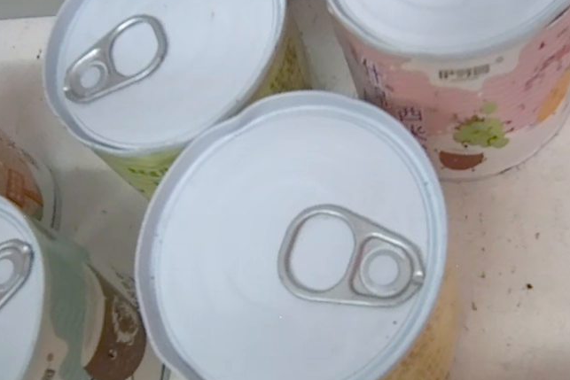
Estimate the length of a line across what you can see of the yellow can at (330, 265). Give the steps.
Real size ≈ 7.3 cm
Edge pixels: (140, 293), (447, 249)
Size in pixels = sqrt((447 - 140)^2 + (293 - 249)^2) = 310 px
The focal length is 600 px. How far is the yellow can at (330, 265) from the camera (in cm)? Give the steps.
Distance from the camera = focal length * real size / size in pixels = 600 * 7.3 / 310 = 14.1 cm
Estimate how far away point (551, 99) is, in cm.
17.3
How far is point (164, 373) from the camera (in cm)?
20.3
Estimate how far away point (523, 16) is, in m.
0.145
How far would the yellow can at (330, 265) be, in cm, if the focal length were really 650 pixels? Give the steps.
Distance from the camera = focal length * real size / size in pixels = 650 * 7.3 / 310 = 15.3 cm
